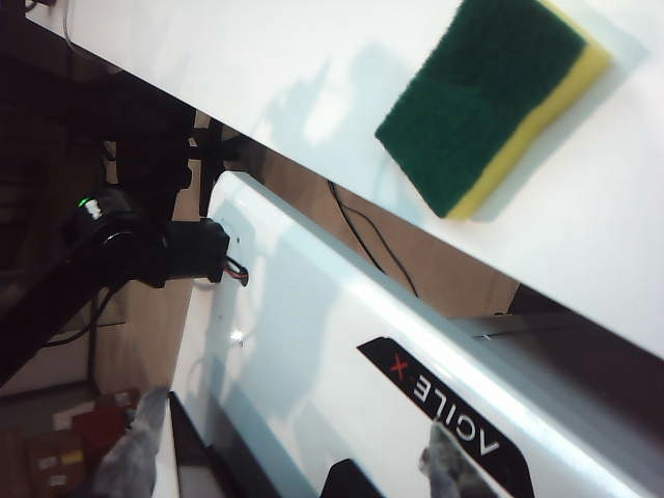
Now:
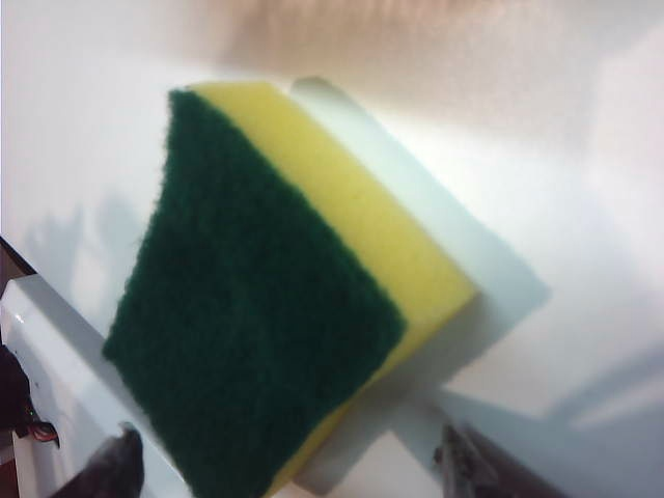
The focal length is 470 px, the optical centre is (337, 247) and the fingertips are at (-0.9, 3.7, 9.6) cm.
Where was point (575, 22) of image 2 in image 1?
out of view
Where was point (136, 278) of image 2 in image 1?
[417, 78]
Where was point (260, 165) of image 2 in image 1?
out of view
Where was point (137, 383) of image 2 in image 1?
[397, 145]
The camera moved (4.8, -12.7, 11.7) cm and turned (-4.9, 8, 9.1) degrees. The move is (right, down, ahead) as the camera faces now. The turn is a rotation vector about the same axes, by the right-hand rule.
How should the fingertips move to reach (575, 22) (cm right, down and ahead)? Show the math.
Match in image 1: out of view, so can't triangulate
Depth by eye ≈ 7.8 cm
Right of the camera = (x − centre x) × depth / focal length = (575 − 337) × 7.8 / 470 = 3.9 cm
Down from the camera = (y − centre y) × depth / focal length = (22 − 247) × 7.8 / 470 = -3.7 cm
From the fingertips = (right, down, depth) − fingertips = (3.9, -3.7, 7.8) − (-0.9, 3.7, 9.6) = (4.8, -7.4, -1.8) cm
Between the fingers? no
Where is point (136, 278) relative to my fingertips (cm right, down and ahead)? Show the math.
Match in image 1: (417, 78)
Lens distortion: small
Corrected for the turn = (417, 78) rotated by (4.9, -8, -9.1) degrees = (321, 27)
Shift in y = 27 − 278 = -251 px
Pixels from centre = 27 − 247 = -220 px
Depth = (focal length × move down − pixels from centre × move ahead) / shift = (470 × (-12.7) − (-220) × 11.7) / (-251) = (-5969 − (-2574)) / (-251) = -3395 / (-251) = 13.5 cm
Right of the camera = (x − centre x) × depth / focal length = (136 − 337) × 13.5 / 470 = -5.8 cm
Down from the camera = (y − centre y) × depth / focal length = (278 − 247) × 13.5 / 470 = 0.9 cm
From the fingertips = (right, down, depth) − fingertips = (-5.8, 0.9, 13.5) − (-0.9, 3.7, 9.6) = (-4.9, -2.8, 3.9) cm
Between the fingers? no
